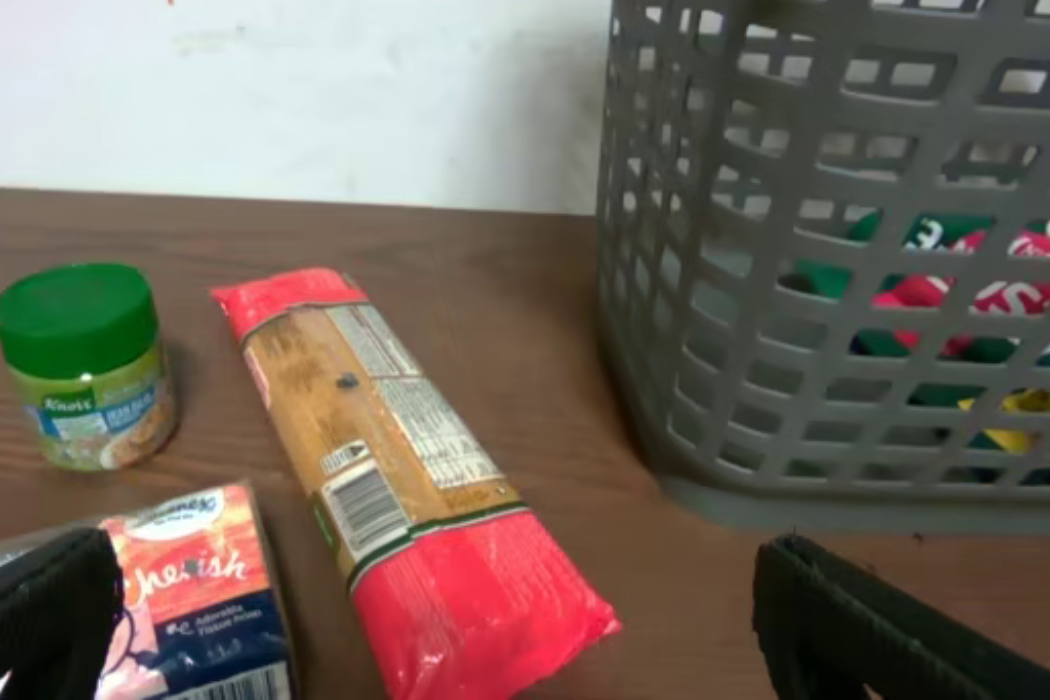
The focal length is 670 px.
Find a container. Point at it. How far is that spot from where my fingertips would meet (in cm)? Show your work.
Where the fingertips would meet: pixel (430, 567), depth ≈ 9.5 cm
Container: pixel (74, 313), depth ≈ 29.1 cm
Ahead = object depth − fingertip depth = 29.1 − 9.5 = 19.6 cm
Right of the fingertips ≈ -15.8 cm
Down from the fingertips ≈ -4.2 cm
Total distance = √(ahead² + right² + down²) = √(19.6² + (-15.8)² + (-4.2)²) = 25.5 cm
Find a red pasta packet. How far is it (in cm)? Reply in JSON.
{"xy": [480, 608], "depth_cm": 23.9}
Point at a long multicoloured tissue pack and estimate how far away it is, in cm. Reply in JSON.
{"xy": [202, 598], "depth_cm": 21.0}
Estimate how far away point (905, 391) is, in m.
0.257
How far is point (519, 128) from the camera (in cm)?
58.0
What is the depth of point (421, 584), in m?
0.245
